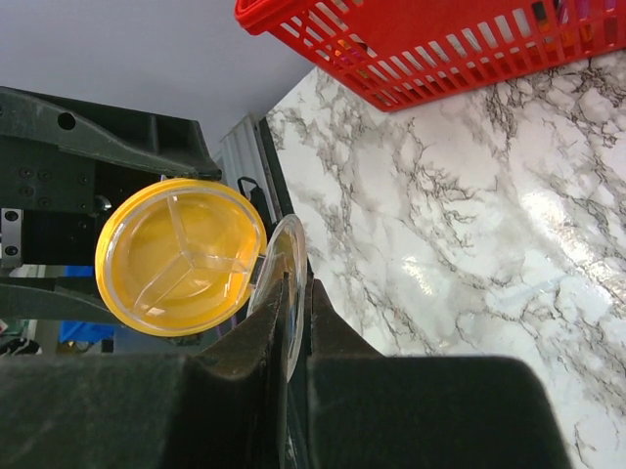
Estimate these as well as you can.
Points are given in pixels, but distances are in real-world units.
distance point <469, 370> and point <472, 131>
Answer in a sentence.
They're about 46.4 cm apart.
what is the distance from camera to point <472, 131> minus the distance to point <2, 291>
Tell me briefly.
24.9 cm, approximately.
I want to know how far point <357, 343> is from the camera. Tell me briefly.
Around 8.5 cm.
